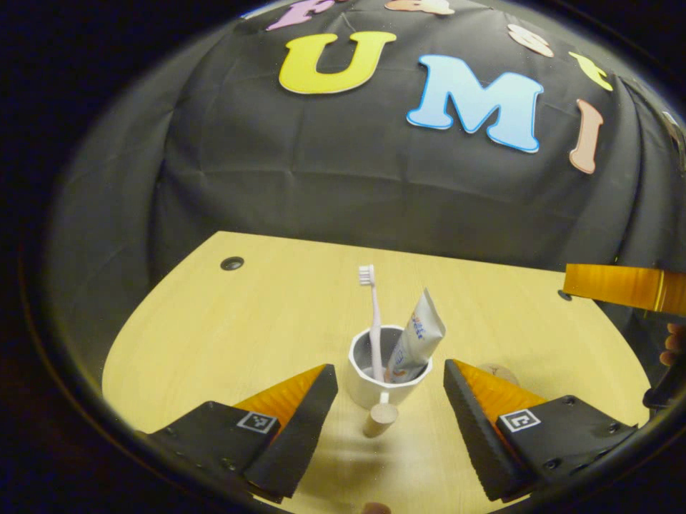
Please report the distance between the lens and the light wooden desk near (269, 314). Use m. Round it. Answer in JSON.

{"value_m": 0.38}

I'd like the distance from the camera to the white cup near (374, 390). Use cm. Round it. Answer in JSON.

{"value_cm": 18}

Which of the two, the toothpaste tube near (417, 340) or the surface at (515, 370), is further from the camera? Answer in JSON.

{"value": "surface at (515, 370)"}

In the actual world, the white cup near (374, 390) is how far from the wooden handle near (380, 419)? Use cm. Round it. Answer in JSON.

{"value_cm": 4}

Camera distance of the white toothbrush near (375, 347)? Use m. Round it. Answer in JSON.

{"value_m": 0.21}

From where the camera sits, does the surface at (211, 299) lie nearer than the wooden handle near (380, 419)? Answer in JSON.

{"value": false}

